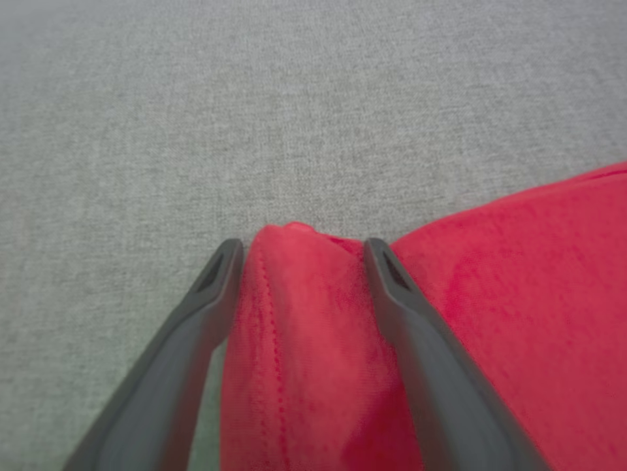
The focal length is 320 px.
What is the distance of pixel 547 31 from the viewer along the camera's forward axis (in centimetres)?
12.9

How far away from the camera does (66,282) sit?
0.337 feet

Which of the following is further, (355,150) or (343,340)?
(355,150)

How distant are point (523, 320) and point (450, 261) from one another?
24 millimetres

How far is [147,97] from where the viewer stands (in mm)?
133

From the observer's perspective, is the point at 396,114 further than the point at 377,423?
Yes

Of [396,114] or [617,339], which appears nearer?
[617,339]

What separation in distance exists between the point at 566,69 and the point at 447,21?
0.053 metres

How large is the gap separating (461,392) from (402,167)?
0.071 metres

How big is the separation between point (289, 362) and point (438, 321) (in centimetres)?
4.0

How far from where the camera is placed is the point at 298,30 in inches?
5.63

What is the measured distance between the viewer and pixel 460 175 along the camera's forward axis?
0.105m

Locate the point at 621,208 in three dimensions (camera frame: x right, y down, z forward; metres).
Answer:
(0.098, -0.009, 0.098)

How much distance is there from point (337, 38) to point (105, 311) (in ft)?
0.457

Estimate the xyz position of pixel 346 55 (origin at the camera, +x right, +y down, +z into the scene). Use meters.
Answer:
(0.014, -0.076, 0.132)

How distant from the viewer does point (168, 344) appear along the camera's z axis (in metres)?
0.068

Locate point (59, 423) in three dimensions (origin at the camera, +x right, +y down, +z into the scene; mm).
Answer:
(-72, 53, 88)

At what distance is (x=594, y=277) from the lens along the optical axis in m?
0.090

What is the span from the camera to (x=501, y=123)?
0.111 m

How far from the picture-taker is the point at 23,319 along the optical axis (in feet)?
0.326
